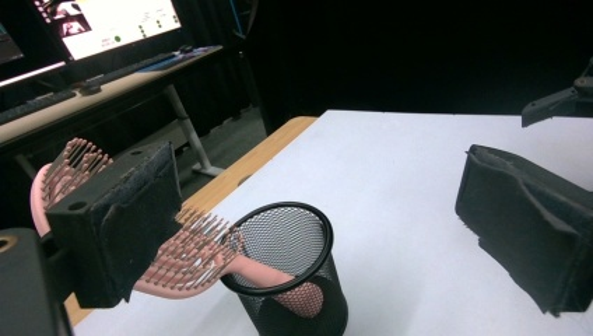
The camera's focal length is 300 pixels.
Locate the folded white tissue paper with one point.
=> I can't tell, because I don't see any folded white tissue paper.
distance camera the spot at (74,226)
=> Around 6.0 cm
